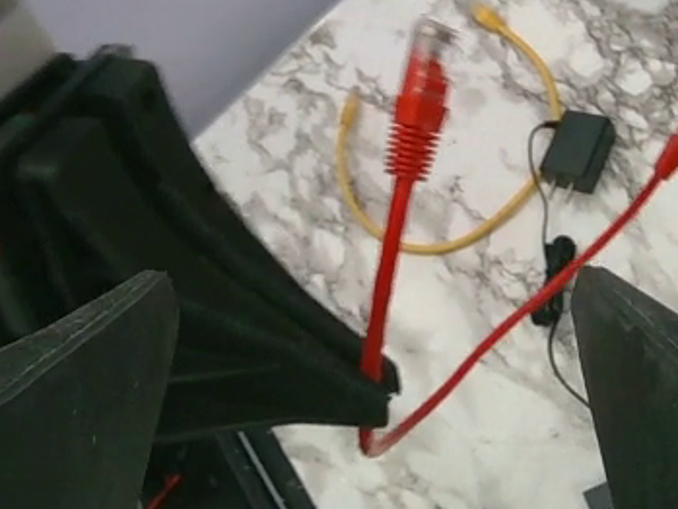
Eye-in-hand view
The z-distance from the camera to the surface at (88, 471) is 11.4 cm.
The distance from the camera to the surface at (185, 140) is 21.3 cm.
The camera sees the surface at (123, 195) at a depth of 18.8 cm.
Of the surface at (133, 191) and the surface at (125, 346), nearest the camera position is the surface at (125, 346).
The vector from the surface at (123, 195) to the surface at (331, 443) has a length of 37.2 cm.
